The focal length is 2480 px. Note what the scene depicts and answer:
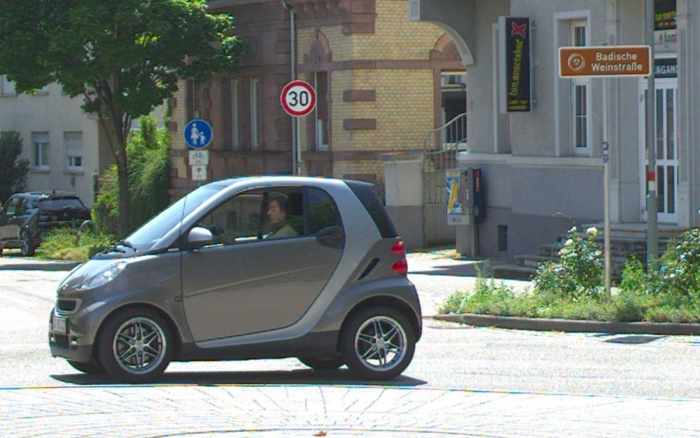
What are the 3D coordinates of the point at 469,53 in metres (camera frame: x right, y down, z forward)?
(2.54, -3.49, 52.58)

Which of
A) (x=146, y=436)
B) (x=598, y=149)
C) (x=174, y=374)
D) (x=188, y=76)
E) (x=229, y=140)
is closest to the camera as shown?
(x=146, y=436)

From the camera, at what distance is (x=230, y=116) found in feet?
169

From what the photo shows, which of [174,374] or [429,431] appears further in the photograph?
[174,374]

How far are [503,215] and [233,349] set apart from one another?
2702 cm

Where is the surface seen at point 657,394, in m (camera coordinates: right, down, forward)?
(2.24, 1.27, 18.03)

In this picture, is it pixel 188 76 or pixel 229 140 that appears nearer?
pixel 229 140

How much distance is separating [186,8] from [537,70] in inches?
566

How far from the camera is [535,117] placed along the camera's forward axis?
41773mm

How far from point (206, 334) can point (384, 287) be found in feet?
4.66

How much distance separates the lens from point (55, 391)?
56.1 feet

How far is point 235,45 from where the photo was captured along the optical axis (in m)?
54.5

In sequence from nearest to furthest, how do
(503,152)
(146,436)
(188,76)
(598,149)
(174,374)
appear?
(146,436)
(174,374)
(598,149)
(503,152)
(188,76)

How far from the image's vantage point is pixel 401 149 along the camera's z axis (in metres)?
52.1

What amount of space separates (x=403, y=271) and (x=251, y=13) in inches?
1429

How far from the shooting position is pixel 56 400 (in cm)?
1637

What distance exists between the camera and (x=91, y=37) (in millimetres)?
53024

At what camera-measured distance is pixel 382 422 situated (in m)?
15.0

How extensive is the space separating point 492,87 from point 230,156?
7.58 metres

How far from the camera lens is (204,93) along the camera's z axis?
61.4 meters

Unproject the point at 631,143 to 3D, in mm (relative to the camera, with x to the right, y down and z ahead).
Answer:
(4383, -1167, 38529)

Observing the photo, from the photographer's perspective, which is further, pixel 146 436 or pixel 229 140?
pixel 229 140

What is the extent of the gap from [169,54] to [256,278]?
3644cm
